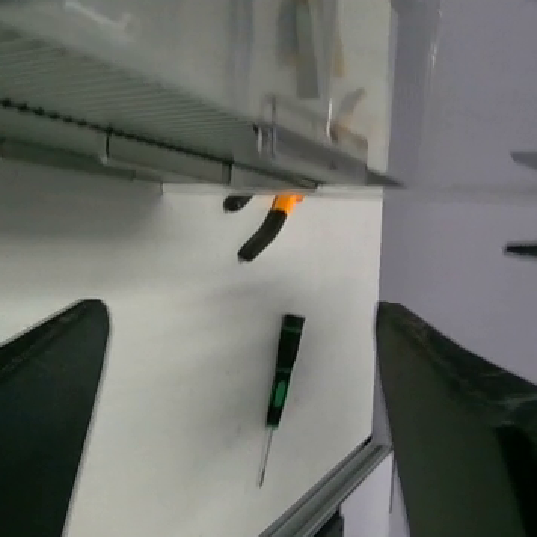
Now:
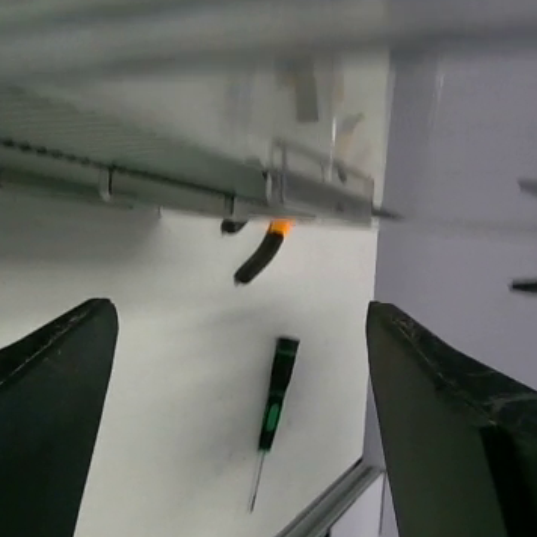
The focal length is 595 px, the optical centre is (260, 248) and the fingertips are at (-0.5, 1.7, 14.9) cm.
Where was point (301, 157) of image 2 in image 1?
[292, 112]
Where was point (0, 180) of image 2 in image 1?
[2, 152]
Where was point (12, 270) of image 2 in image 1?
[16, 244]
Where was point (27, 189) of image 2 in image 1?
[29, 164]
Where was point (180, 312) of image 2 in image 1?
[185, 288]
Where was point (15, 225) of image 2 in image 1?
[18, 200]
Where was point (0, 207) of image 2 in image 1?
[3, 181]
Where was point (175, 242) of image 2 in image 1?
[178, 218]
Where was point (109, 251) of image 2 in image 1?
[111, 226]
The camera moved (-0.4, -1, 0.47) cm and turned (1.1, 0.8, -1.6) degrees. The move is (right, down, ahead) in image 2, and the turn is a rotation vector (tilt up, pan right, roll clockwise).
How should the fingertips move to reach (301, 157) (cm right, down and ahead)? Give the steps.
Match in image 1: (292, 112)
Lens distortion: small
Corrected for the turn = (292, 112) rotated by (-1.1, -0.8, 1.6) degrees = (287, 125)
Shift in y = 125 - 157 = -32 px
Pixels from centre = 125 - 248 = -123 px
Depth = (focal length × move down - pixels from centre × move ahead) / shift = (595 × (-1) - (-123) × 0.47) / (-32) = (-595 - (-57.81)) / (-32) = -537.19 / (-32) = 16.8 cm
Right of the camera = (x - centre x) × depth / focal length = (301 - 260) × 16.8 / 595 = 1.2 cm
Down from the camera = (y - centre y) × depth / focal length = (157 - 248) × 16.8 / 595 = -2.6 cm
Offset = (right, down, depth) - fingertips = (1.2, -2.6, 16.8) - (-0.5, 1.7, 14.9) = (1.7, -4.3, 1.9) cm
Between the fingers? no
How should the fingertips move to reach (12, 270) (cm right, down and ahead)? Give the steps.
Match in image 1: (16, 244)
Lens distortion: small
Corrected for the turn = (16, 244) rotated by (-1.1, -0.8, 1.6) degrees = (6, 248)
Shift in y = 248 - 270 = -22 px
Pixels from centre = 248 - 248 = 0 px
Depth = (focal length × move down - pixels from centre × move ahead) / shift = (595 × (-1) - 0 × 0.47) / (-22) = (-595 - 0) / (-22) = -595 / (-22) = 27.0 cm
Right of the camera = (x - centre x) × depth / focal length = (12 - 260) × 27.0 / 595 = -11.3 cm
Down from the camera = (y - centre y) × depth / focal length = (270 - 248) × 27.0 / 595 = 1.0 cm
Offset = (right, down, depth) - fingertips = (-11.3, 1.0, 27.0) - (-0.5, 1.7, 14.9) = (-10.8, -0.7, 12.1) cm
Between the fingers? no
